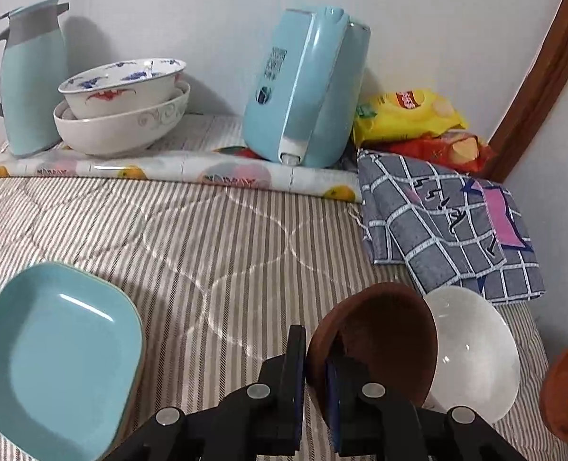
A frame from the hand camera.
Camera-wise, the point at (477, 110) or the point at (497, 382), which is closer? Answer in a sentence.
Between the point at (477, 110) and the point at (497, 382), the one more in the foreground is the point at (497, 382).

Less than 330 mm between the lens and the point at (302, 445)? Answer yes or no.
yes

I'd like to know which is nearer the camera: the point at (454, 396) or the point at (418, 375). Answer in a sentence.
Of the point at (418, 375) and the point at (454, 396), the one nearer the lens is the point at (418, 375).

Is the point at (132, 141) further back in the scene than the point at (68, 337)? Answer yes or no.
yes

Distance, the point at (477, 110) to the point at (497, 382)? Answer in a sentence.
Taking depth into account, the point at (477, 110) and the point at (497, 382) are 504 mm apart.

